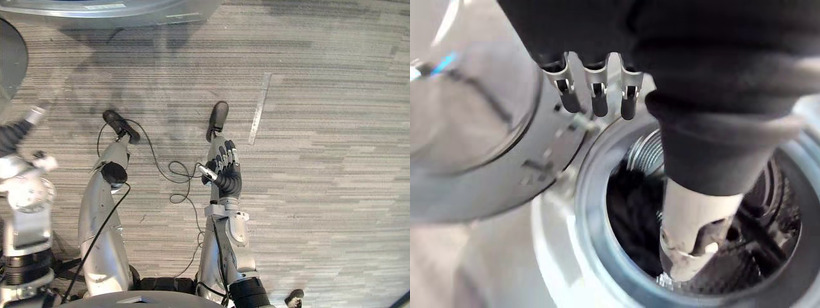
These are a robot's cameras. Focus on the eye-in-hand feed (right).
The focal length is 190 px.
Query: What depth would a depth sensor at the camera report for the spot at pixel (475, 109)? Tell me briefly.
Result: That's 20.0 centimetres.
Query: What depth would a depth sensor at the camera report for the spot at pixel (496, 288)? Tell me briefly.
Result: That's 35.4 centimetres.
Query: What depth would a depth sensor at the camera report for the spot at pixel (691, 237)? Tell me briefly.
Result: That's 8.3 centimetres.
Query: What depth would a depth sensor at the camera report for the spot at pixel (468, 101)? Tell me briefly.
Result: That's 19.9 centimetres.
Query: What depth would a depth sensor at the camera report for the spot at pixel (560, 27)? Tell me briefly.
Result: That's 6.1 centimetres.
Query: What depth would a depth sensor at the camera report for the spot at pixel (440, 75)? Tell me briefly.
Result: That's 19.2 centimetres.
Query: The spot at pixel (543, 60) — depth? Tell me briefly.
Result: About 7.8 centimetres from the camera.
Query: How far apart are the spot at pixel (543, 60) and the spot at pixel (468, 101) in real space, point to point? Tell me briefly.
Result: Just about 17.6 centimetres.
